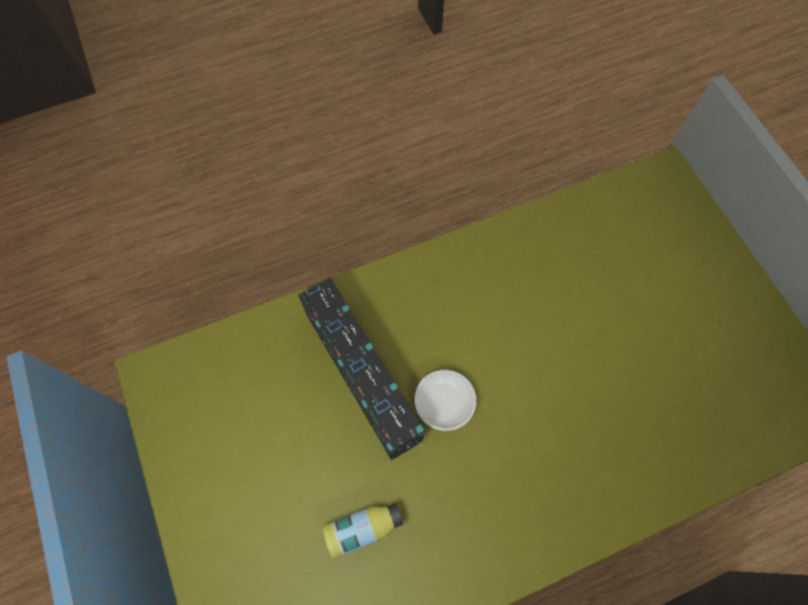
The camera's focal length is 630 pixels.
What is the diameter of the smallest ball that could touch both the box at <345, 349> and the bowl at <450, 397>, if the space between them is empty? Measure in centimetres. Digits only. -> 1.3
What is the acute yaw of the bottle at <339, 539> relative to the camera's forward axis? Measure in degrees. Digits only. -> 69
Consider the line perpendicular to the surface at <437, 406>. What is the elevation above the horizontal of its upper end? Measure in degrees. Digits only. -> 90
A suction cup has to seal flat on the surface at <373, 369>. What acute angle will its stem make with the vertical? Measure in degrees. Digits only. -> 0
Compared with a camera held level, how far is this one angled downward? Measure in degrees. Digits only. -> 68
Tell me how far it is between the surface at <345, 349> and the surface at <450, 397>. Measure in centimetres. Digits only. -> 17.6
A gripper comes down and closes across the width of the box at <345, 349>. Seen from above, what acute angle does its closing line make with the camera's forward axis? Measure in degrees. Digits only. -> 59
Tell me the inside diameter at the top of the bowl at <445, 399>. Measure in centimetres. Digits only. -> 8.2
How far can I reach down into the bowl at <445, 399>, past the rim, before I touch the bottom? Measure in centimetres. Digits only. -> 1.6
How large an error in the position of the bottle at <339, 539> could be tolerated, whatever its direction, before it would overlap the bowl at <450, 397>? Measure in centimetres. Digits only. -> 11.4
